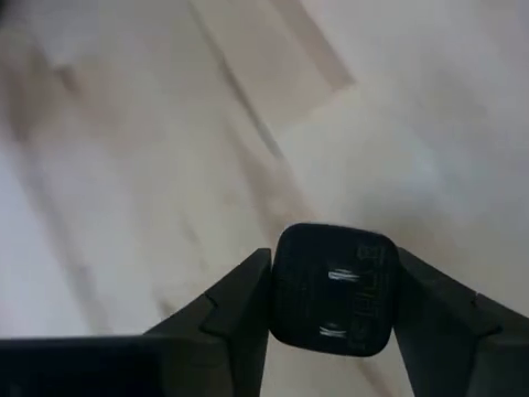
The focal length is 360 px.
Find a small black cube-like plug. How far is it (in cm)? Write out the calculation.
Pixel: (334, 289)
Endpoints: (327, 353), (341, 226)
Span in the image = sqrt((341 - 327)^2 + (353 - 226)^2) = 128 px
Physical span ≈ 3.3 cm
Depth = focal length * physical span / span in the image = 360 * 3.3 / 128 = 9.3 cm
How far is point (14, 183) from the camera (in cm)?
21.0
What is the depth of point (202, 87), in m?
0.18
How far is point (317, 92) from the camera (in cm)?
16.1
